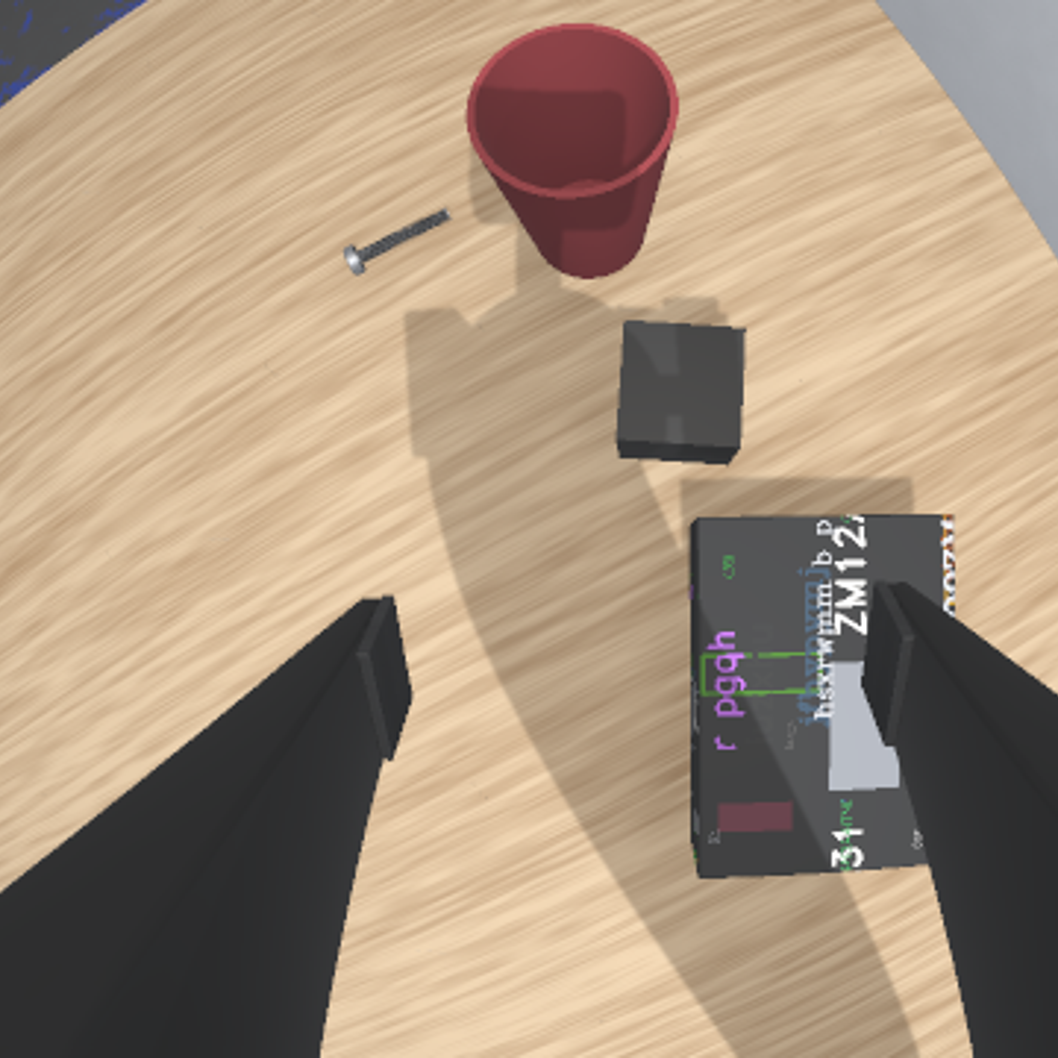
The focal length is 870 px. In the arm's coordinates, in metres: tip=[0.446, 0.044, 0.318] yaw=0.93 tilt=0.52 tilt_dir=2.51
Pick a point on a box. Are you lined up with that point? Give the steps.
Box: at (800, 692)
Spot straight below the gripper: (639, 604)
Offset right in the image ≈ 0.061 m
Offset up in the image ≈ -0.035 m
Image right, in the arm's axes = (cos(yaw), sin(yaw)) = (cos(0.93), sin(0.93)) = (0.598, 0.802)
Image up, in the arm's axes = (-sin(yaw), cos(yaw)) = (-0.802, 0.598)
Move = offset right × image right + offset up × image up = 0.061 × (0.598, 0.802) + (-0.035) × (-0.802, 0.598) = (0.065, 0.028) m
Target = tip + move = (0.446, 0.044) + (0.065, 0.028) = (0.511, 0.072) m
Distance to move = √(0.065² + 0.028²) = 0.071 m
Lined up (within 0.02 m)? 0.071 ≥ 0.02, so no
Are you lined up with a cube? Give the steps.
Cube: at (680, 392)
Spot straight below the gripper: (639, 604)
Offset right in the image ≈ 0.019 m
Offset up in the image ≈ 0.084 m
Image right, in the arm's axes = (cos(yaw), sin(yaw)) = (cos(0.93), sin(0.93)) = (0.598, 0.802)
Image up, in the arm's axes = (-sin(yaw), cos(yaw)) = (-0.802, 0.598)
Move = offset right × image right + offset up × image up = 0.019 × (0.598, 0.802) + 0.084 × (-0.802, 0.598) = (-0.056, 0.065) m
Target = tip + move = (0.446, 0.044) + (-0.056, 0.065) = (0.390, 0.109) m
Distance to move = √((-0.056)² + 0.065²) = 0.086 m
Lined up (within 0.02 m)? 0.086 ≥ 0.02, so no
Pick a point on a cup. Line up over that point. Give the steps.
Cup: at (577, 136)
Spot straight below the gripper: (639, 604)
Offset right in the image ≈ -0.020 m
Offset up in the image ≈ 0.207 m
Image right, in the arm's axes = (cos(yaw), sin(yaw)) = (cos(0.93), sin(0.93)) = (0.598, 0.802)
Image up, in the arm's axes = (-sin(yaw), cos(yaw)) = (-0.802, 0.598)
Move = offset right × image right + offset up × image up = -0.020 × (0.598, 0.802) + 0.207 × (-0.802, 0.598) = (-0.178, 0.108) m
Target = tip + move = (0.446, 0.044) + (-0.178, 0.108) = (0.268, 0.152) m
Distance to move = √((-0.178)² + 0.108²) = 0.208 m
Lined up already (within 0.02 m)? 0.208 ≥ 0.02, so no
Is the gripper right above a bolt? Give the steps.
Bolt: at (392, 242)
Spot straight below the gripper: (639, 604)
Offset right in the image ≈ -0.113 m
Offset up in the image ≈ 0.174 m
Image right, in the arm's axes = (cos(yaw), sin(yaw)) = (cos(0.93), sin(0.93)) = (0.598, 0.802)
Image up, in the arm's axes = (-sin(yaw), cos(yaw)) = (-0.802, 0.598)
Move = offset right × image right + offset up × image up = -0.113 × (0.598, 0.802) + 0.174 × (-0.802, 0.598) = (-0.207, 0.013) m
Target = tip + move = (0.446, 0.044) + (-0.207, 0.013) = (0.239, 0.057) m
Distance to move = √((-0.207)² + 0.013²) = 0.207 m
Lined up (within 0.02 m)? 0.207 ≥ 0.02, so no
